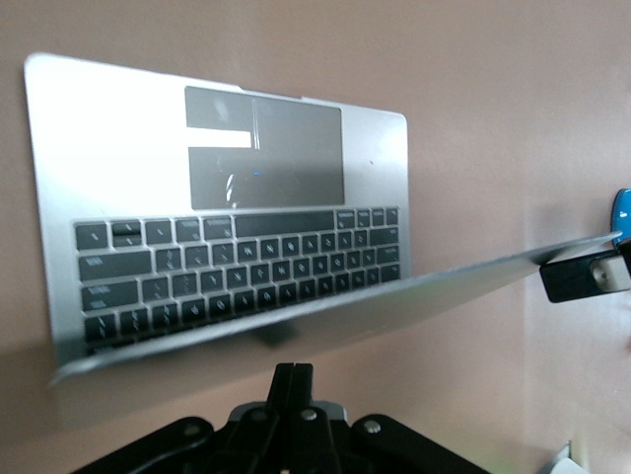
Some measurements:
### Please verify whether the lens is less than 8 inches from the spot at pixel (439, 178). Return a boolean.
false

### If I'm looking through this camera, how far away is the spot at pixel (484, 350)?
Roughly 19.8 inches from the viewpoint.

### ok so the spot at pixel (382, 68) and the spot at pixel (82, 457), which one is further away from the camera in this shot
The spot at pixel (382, 68) is the more distant one.

### Depth check: is the spot at pixel (531, 195) in front of the spot at pixel (133, 241) from the camera's point of view? Return a boolean.
false

### Q: distance between the spot at pixel (562, 57) and the spot at pixel (484, 350)?
Close to 18.7 inches.

